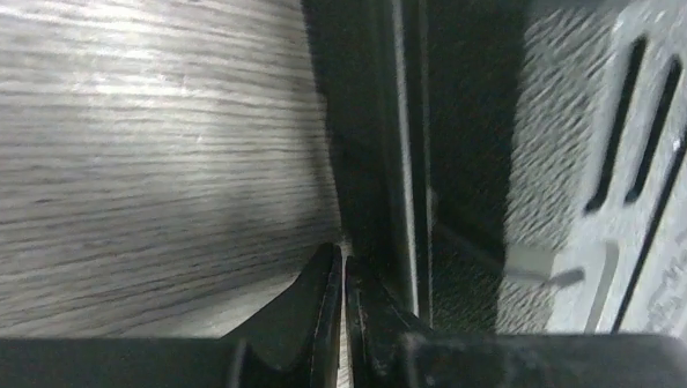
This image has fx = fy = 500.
Tell me how far it is between point (106, 153) and point (413, 9). [millimeters] Digits only. Answer: 66
From this vantage point, how far off is point (245, 240), in millimeters? Digits only. Answer: 124
Find the depth of point (555, 217). [millimeters] Digits only. Answer: 117
nearer the camera? point (106, 153) or point (300, 283) Answer: point (106, 153)
How big is the depth gap between point (359, 187) and point (413, 9), in millimeters? Digits only. Answer: 29
What distance separates point (300, 283) from point (371, 121), in millimeters? Digits only. Answer: 41
Depth of point (371, 121) from the viewer, in millimeters? Digits only. Answer: 118
